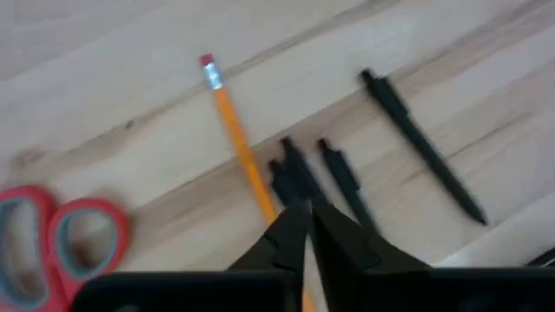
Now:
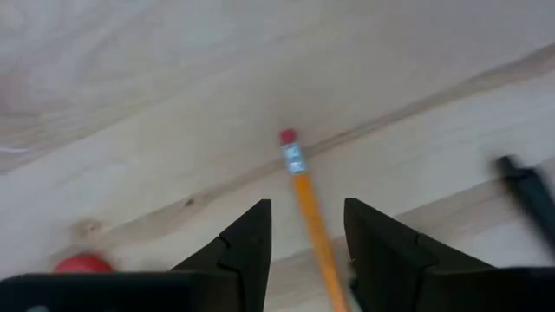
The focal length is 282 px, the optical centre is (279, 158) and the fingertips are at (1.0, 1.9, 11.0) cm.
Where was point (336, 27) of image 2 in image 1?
out of view
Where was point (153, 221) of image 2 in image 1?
[95, 145]
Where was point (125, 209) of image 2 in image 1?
[66, 137]
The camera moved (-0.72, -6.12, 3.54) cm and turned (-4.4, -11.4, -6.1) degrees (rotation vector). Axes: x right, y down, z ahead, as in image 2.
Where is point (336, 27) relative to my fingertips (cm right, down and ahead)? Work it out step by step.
Match in image 1: out of view, so can't triangulate
Depth ≈ 11.9 cm
Right of the camera = (x - centre x) × depth / focal length = (336 - 279) × 11.9 / 282 = 2.4 cm
Down from the camera = (y - centre y) × depth / focal length = (27 - 158) × 11.9 / 282 = -5.5 cm
From the fingertips = (right, down, depth) - fingertips = (2.4, -5.5, 11.9) - (1.0, 1.9, 11.0) = (1.4, -7.4, 0.9) cm
Between the fingers? no
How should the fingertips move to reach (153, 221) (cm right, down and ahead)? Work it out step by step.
Match in image 1: (95, 145)
Lens distortion: small
Corrected for the turn = (95, 145) rotated by (4.4, 11.4, 6.1) degrees = (169, 111)
Disparity in y = 111 - 221 = -110 px
Pixels from centre = 111 - 158 = -47 px
Depth = (focal length × move down - pixels from centre × move ahead) / disparity = (282 × (-6.12) - (-47) × 3.54) / (-110) = (-1725.84 - (-166.38)) / (-110) = -1559.46 / (-110) = 14.2 cm
Right of the camera = (x - centre x) × depth / focal length = (153 - 279) × 14.2 / 282 = -6.3 cm
Down from the camera = (y - centre y) × depth / focal length = (221 - 158) × 14.2 / 282 = 3.2 cm
From the fingertips = (right, down, depth) - fingertips = (-6.3, 3.2, 14.2) - (1.0, 1.9, 11.0) = (-7.3, 1.3, 3.2) cm
Between the fingers? no
